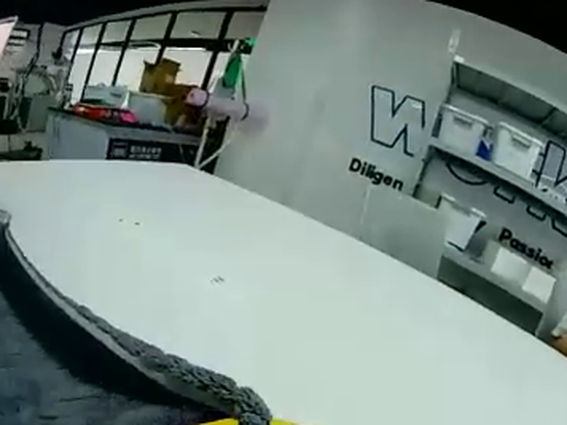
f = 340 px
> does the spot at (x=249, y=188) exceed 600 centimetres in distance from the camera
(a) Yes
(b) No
b
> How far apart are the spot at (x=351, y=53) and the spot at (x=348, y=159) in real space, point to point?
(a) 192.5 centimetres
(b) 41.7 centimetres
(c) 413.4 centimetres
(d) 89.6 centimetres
d
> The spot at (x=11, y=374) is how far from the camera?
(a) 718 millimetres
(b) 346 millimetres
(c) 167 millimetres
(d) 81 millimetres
c
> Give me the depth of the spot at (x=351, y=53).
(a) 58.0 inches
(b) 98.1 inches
b
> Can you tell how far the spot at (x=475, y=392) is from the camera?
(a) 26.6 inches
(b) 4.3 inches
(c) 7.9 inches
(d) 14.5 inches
d
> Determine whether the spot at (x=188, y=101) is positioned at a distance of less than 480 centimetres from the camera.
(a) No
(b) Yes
b
